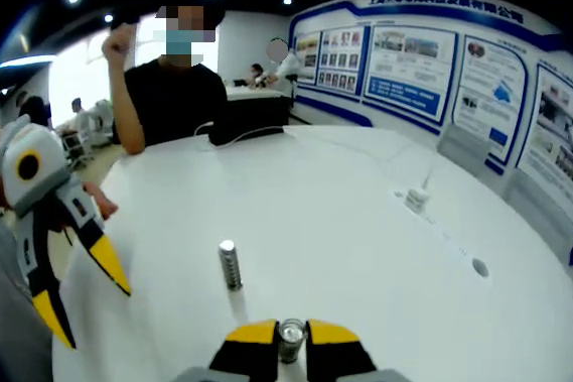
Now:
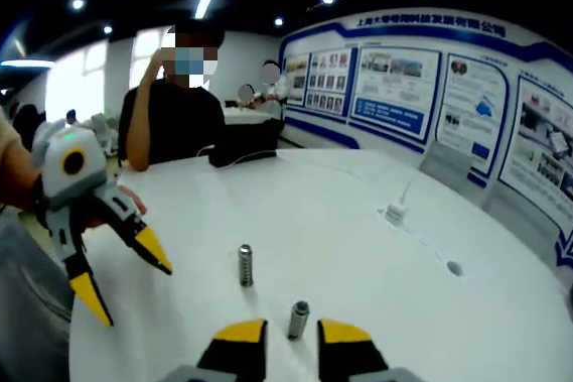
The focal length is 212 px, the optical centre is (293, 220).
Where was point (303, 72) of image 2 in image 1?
[314, 50]
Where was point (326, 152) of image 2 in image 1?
[338, 130]
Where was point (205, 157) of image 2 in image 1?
[205, 136]
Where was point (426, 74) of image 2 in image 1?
[442, 54]
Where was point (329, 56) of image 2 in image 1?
[341, 35]
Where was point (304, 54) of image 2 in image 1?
[315, 33]
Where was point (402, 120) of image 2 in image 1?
[417, 100]
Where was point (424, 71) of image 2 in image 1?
[440, 51]
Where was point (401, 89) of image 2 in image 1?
[416, 68]
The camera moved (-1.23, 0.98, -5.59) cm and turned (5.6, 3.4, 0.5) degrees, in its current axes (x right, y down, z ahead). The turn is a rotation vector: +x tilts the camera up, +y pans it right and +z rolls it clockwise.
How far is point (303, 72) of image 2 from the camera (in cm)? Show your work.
In image 1: (314, 50)
Lens distortion: too large to triangulate
Depth ≈ 313.3 cm
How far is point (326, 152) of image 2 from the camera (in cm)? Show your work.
In image 1: (338, 130)
Lens distortion: too large to triangulate
Depth ≈ 82.8 cm
